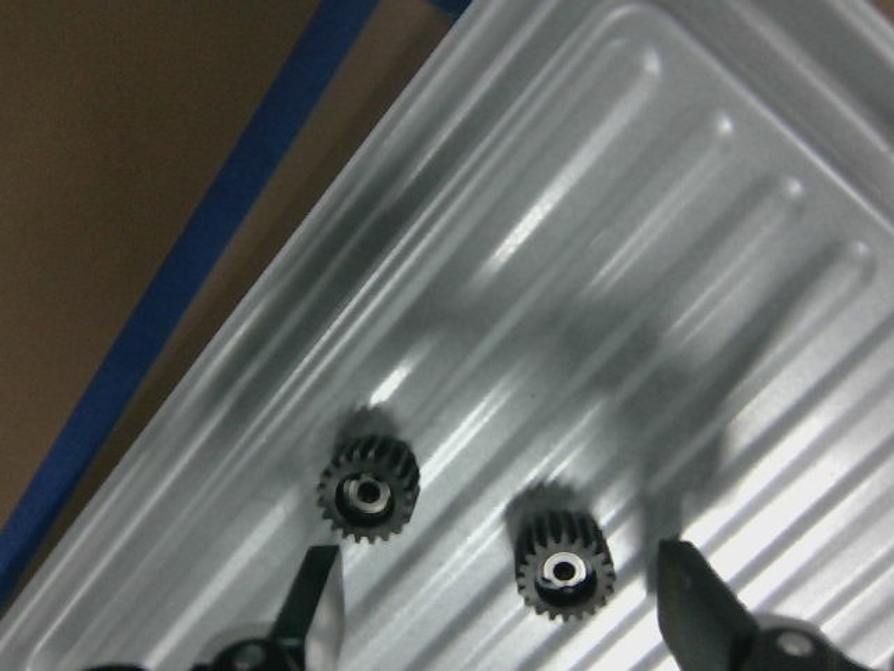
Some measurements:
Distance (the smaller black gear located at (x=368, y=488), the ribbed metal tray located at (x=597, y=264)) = 0.071 metres.
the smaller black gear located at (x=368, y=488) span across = 0.022 metres.
